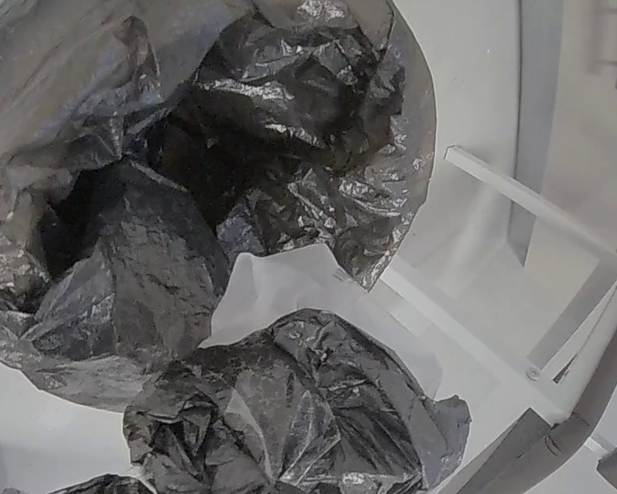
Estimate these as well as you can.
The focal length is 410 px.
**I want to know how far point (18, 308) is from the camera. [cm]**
10.7 cm

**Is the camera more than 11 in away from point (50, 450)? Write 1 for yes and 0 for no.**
1

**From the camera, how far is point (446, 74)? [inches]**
24.7 in

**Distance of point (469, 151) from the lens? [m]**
0.833 m

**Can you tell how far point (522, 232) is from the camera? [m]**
1.284 m

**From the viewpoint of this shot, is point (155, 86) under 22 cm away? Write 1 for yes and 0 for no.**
1

